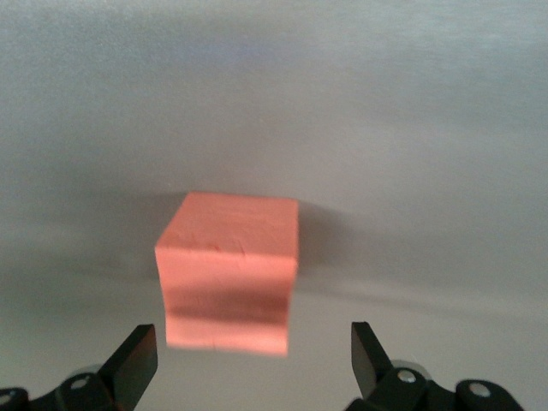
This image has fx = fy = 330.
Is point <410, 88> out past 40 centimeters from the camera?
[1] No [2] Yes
1
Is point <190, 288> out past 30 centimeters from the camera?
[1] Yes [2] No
2
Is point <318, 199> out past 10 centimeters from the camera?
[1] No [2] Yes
2
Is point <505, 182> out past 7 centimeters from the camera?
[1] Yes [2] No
1
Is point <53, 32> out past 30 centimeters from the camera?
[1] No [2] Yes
1
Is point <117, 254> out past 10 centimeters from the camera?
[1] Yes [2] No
1
